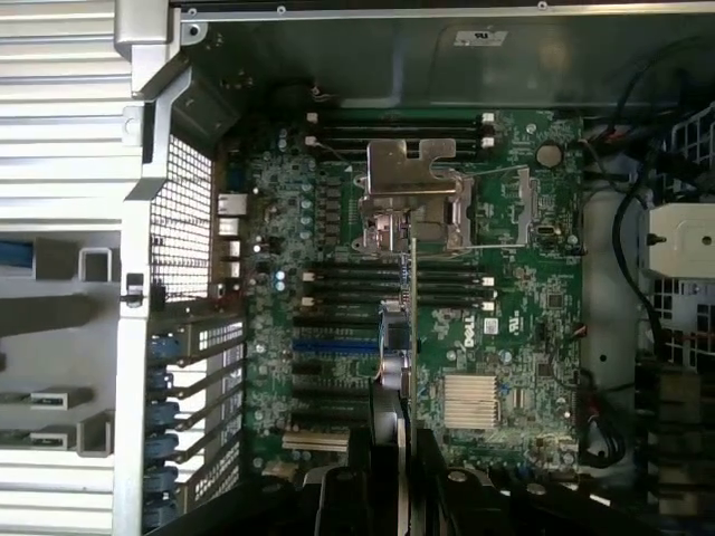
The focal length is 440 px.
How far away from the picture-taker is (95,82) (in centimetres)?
42.6

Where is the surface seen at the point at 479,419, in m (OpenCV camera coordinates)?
(0.102, 0.121, 0.363)

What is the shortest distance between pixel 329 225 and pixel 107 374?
254 mm

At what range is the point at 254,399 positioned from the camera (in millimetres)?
384

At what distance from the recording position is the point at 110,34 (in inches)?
16.72

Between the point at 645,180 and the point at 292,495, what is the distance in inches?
14.95

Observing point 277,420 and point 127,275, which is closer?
point 127,275

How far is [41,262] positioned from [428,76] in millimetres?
362

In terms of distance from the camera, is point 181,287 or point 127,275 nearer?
point 127,275

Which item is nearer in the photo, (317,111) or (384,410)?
(384,410)

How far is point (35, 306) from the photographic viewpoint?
1.166ft

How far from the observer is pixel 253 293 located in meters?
0.385

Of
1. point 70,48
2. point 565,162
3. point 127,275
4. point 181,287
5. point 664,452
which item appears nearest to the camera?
point 127,275

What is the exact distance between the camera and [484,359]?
369 millimetres

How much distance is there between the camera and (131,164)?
0.421 meters

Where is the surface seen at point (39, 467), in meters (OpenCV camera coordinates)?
(-0.305, 0.187, 0.418)

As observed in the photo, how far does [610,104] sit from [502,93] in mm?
93

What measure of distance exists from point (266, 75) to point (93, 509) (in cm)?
42.3

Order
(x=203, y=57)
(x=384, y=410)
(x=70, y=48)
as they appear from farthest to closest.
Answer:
(x=70, y=48) → (x=203, y=57) → (x=384, y=410)

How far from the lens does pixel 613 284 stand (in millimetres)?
364

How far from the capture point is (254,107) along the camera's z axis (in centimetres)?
37.4

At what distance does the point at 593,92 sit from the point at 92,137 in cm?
45.1

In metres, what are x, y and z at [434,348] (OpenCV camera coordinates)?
(0.066, 0.064, 0.374)
